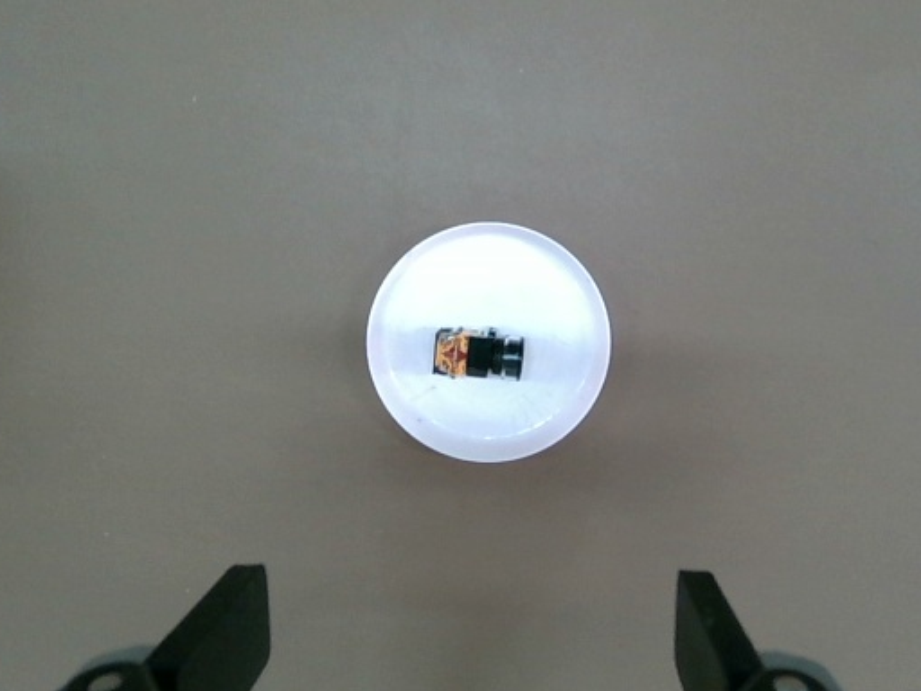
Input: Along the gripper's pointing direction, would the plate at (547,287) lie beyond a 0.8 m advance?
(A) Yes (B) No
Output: B
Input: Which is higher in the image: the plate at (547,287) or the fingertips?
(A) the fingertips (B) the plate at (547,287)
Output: B
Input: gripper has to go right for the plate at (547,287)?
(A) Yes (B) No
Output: A
